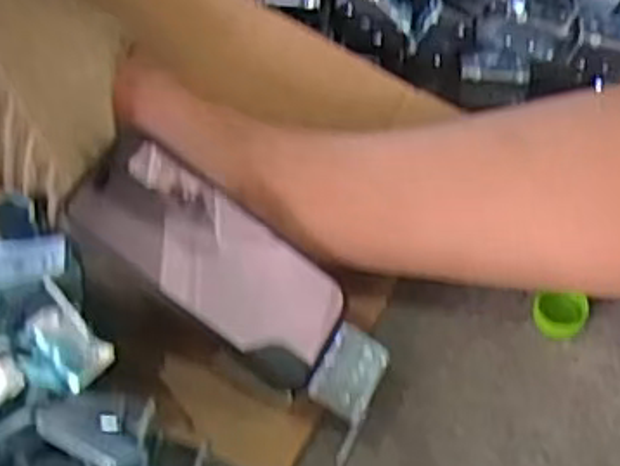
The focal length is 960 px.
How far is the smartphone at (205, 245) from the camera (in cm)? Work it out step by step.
Edge pixels: (88, 174), (324, 353)
Actual span across the line of sight ≈ 15.0 cm
Span in the image = √((324 − 88)² + (353 − 174)²) = 296 px
Distance = focal length × actual span ÷ span in the image = 960 × 15.0 ÷ 296 = 48.6 cm
